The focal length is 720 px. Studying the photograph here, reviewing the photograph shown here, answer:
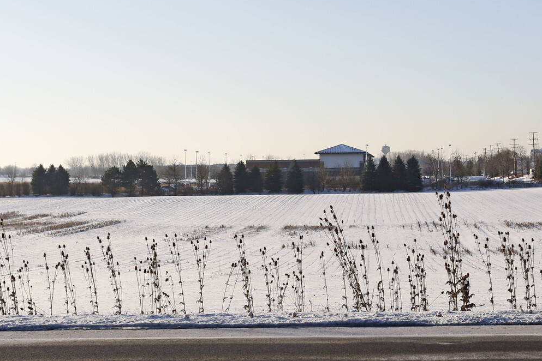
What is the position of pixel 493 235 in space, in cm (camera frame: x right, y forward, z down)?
(1278, 4025, 316)

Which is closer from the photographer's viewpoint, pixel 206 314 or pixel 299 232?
pixel 206 314

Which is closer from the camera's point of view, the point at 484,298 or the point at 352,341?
the point at 352,341

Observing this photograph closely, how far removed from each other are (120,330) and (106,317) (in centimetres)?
95

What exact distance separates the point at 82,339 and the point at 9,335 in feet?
4.28

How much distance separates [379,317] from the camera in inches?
442

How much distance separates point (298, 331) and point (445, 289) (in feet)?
33.9

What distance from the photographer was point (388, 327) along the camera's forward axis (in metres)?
10.8

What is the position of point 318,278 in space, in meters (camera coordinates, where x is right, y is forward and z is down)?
(1.56, 23.23, 3.19)

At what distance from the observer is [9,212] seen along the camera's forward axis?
69469mm

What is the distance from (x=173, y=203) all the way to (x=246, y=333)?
67.7 m

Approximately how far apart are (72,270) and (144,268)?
111 inches

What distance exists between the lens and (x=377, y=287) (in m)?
14.6

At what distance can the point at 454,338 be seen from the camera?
31.7ft

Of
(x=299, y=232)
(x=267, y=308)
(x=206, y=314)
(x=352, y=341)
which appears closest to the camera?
(x=352, y=341)

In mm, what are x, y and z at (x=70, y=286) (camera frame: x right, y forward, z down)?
(-5808, 22016, 3139)

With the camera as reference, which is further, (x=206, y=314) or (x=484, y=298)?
(x=484, y=298)

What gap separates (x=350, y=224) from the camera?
49412 mm

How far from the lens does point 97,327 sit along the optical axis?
11331 mm

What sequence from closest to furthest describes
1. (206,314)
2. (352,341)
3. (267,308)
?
(352,341), (206,314), (267,308)

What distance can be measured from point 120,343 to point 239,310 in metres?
6.07

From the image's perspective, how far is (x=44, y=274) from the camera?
26.9m

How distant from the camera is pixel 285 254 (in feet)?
101
